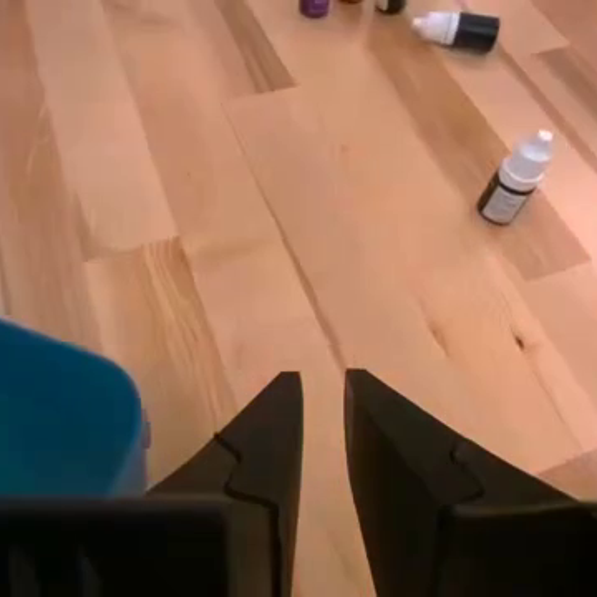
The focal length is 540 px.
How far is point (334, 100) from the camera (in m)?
0.295
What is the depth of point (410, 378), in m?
0.216
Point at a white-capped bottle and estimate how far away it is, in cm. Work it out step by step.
Pixel: (518, 176)
Edges: (489, 219), (548, 131)
Size in pixels = sqrt((548 - 489)**2 + (219 - 131)**2) = 106 px
Actual size ~ 4.7 cm
Distance from the camera = focal length * actual size / size in pixels = 540 * 4.7 / 106 = 23.9 cm
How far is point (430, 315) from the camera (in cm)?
23.1
